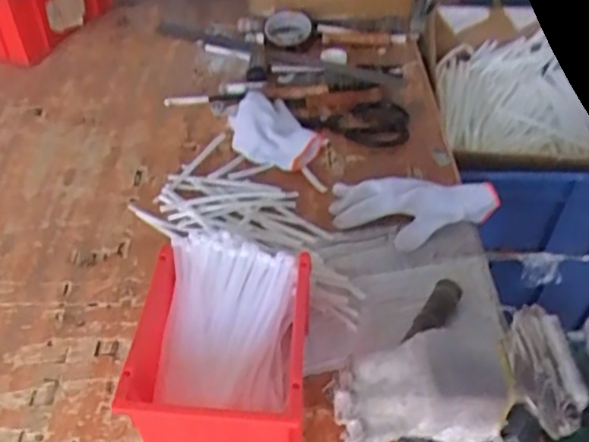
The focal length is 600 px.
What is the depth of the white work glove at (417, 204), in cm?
77.8
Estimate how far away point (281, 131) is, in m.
0.902
